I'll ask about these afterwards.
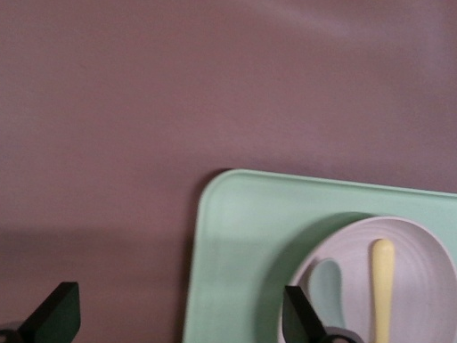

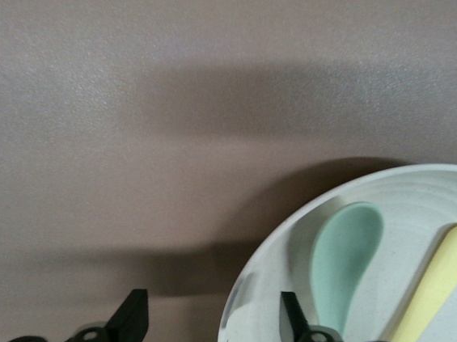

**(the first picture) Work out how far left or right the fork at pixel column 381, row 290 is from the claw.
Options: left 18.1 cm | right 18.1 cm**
right 18.1 cm

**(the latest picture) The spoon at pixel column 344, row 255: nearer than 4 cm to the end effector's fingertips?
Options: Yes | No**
No

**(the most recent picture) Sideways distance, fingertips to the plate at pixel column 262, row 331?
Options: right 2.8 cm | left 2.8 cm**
right 2.8 cm

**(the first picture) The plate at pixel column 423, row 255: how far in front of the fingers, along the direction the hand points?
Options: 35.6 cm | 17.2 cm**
17.2 cm

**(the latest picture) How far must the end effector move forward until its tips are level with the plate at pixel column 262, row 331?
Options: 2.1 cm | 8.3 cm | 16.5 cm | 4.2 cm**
2.1 cm

